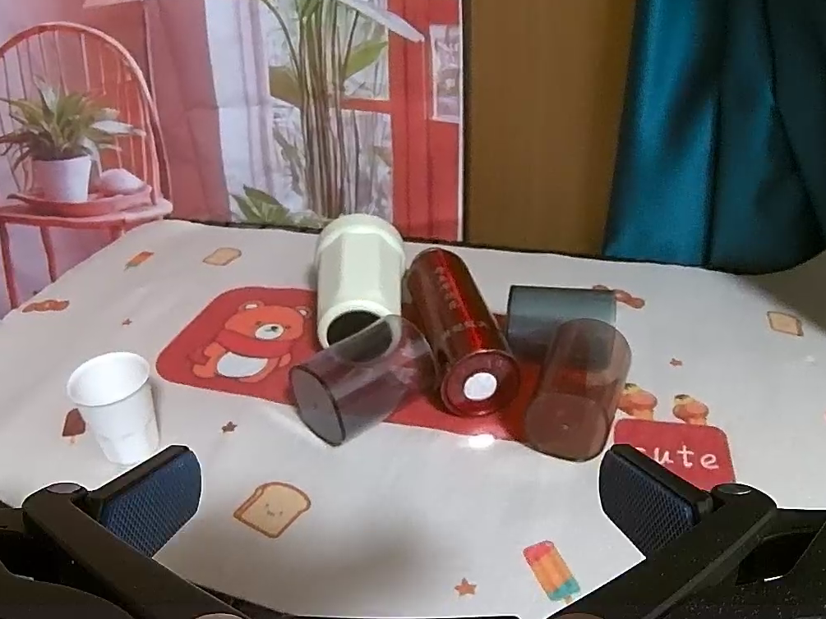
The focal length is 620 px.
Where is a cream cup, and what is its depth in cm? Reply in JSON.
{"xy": [357, 279], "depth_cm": 51.3}
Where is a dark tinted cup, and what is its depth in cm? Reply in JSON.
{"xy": [351, 382], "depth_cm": 41.8}
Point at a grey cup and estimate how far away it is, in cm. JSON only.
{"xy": [560, 308], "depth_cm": 48.2}
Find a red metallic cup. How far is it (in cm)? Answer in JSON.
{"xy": [462, 341], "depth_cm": 45.1}
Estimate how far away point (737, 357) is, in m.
0.510
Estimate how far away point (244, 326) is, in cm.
58.6
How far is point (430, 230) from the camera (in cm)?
97.7
